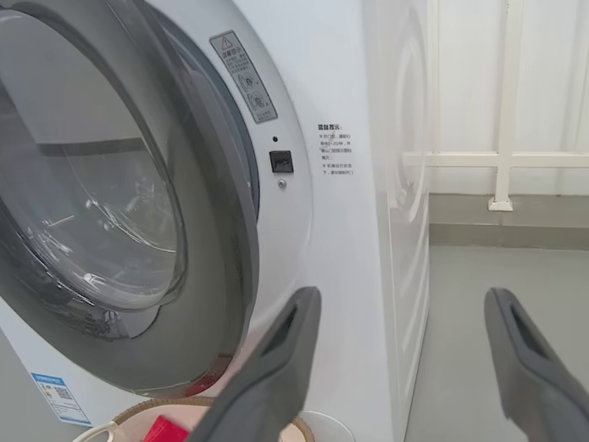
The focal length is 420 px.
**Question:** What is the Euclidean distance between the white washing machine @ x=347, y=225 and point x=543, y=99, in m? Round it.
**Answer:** Straight line: 0.93 m.

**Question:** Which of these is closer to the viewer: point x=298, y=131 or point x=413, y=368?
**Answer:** point x=298, y=131

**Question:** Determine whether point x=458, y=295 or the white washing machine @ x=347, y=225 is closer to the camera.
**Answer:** That's the white washing machine @ x=347, y=225.

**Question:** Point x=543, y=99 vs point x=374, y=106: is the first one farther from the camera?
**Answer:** Yes

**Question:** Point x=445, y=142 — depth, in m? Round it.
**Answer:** It's 1.14 m away.

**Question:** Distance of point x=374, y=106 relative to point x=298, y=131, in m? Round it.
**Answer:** About 0.08 m apart.

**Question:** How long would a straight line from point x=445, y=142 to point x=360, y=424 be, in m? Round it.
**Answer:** They're about 0.87 m apart.

